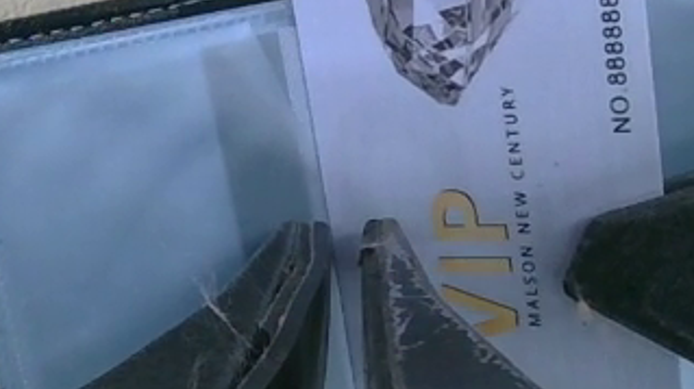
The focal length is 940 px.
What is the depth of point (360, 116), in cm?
14.7
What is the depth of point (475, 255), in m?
0.148
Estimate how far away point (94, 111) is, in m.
0.135
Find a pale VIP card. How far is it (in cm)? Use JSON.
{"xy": [475, 55], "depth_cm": 14.3}
